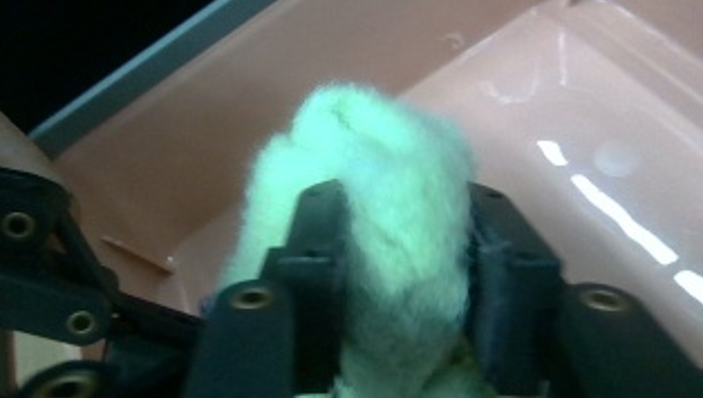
[request] What's the depth to the surface at (583,148)? [m]
[reply] approx. 0.189 m
[request] camera to the surface at (1,294) distance pls
[m]
[reply] approx. 0.084 m
[request] So how far is the surface at (1,294) from the surface at (332,349)? [m]
[reply] approx. 0.060 m
[request] Depth estimate for the surface at (332,349), please. [m]
[reply] approx. 0.073 m
[request] At what distance from the camera does the surface at (323,186) appear? [m]
[reply] approx. 0.091 m
[request] Does the surface at (592,271) lie beyond 0.08 m of the camera? Write 1 for yes and 0 for no.
[reply] 1
[request] how far away is the surface at (419,352) from the surface at (619,7)
[m]
[reply] approx. 0.195 m
[request] 0.1 m — is the surface at (619,7) closer than that to the camera? Write 1 for yes and 0 for no.
[reply] 0
